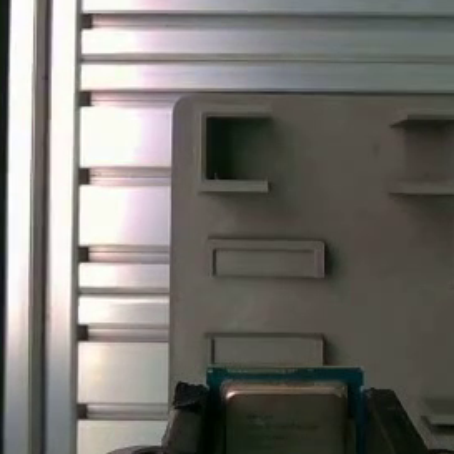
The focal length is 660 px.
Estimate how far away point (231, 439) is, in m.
0.15
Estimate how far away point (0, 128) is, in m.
1.19
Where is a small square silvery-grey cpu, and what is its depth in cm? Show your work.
Pixel: (286, 429)
Opposite edges: (225, 449), (346, 449)
Apparent size = 346 - 225 = 121 px
True size: about 2.8 cm
Depth = focal length * true size / apparent size = 660 * 2.8 / 121 = 15.3 cm
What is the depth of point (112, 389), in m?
0.34
